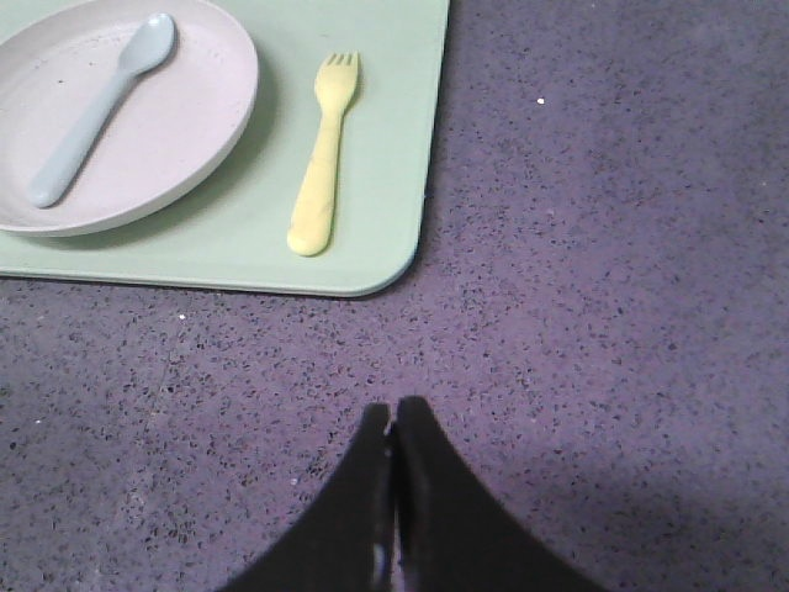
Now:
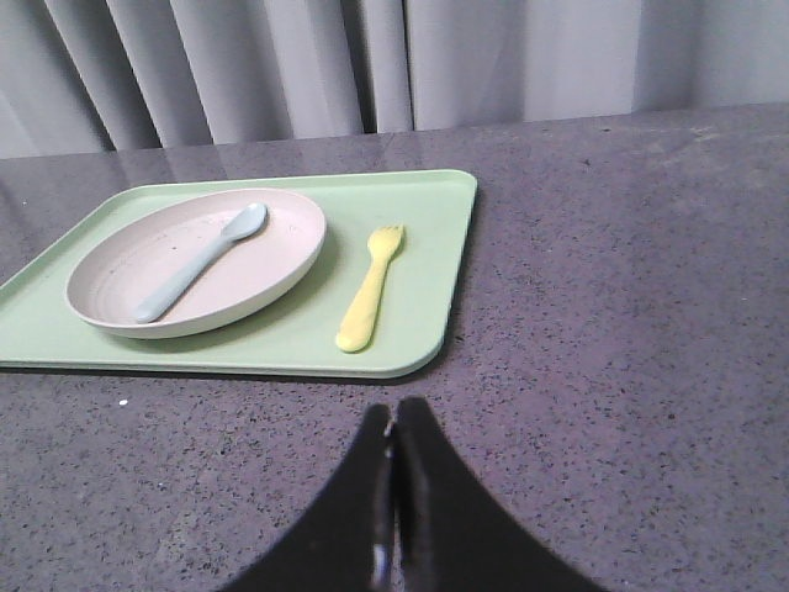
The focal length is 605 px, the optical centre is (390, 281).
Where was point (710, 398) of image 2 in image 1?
[715, 323]
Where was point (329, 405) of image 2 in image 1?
[288, 326]
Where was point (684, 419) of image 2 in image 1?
[686, 351]
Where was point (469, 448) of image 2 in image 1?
[450, 386]
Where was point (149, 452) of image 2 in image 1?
[83, 388]
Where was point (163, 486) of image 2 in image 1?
[107, 434]
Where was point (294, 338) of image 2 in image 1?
[236, 231]
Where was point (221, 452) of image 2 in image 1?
[168, 388]
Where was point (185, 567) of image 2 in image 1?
[149, 535]
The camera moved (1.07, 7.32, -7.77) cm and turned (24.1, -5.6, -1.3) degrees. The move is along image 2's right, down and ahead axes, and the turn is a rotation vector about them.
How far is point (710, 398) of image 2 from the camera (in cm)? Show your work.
Match in image 1: (715, 323)
Lens distortion: small
Corrected for the turn = (715, 323) rotated by (-24.1, 5.6, 1.3) degrees = (845, 627)
Parallax in y = 627 - 398 = 229 px
Pixels from centre = 627 - 281 = 346 px
Depth = (focal length × move down - pixels from centre × move ahead) / parallax = (605 × 7.32 - 346 × (-7.77)) / 229 = (4428.6 - (-2688.42)) / 229 = 7117.02 / 229 = 31.1 cm
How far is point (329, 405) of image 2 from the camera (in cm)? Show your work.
Match in image 1: (288, 326)
Lens distortion: small
Corrected for the turn = (288, 326) rotated by (-24.1, 5.6, 1.3) degrees = (335, 603)
Parallax in y = 603 - 405 = 198 px
Pixels from centre = 603 - 281 = 322 px
Depth = (focal length × move down - pixels from centre × move ahead) / parallax = (605 × 7.32 - 322 × (-7.77)) / 198 = (4428.6 - (-2501.94)) / 198 = 6930.54 / 198 = 35.0 cm
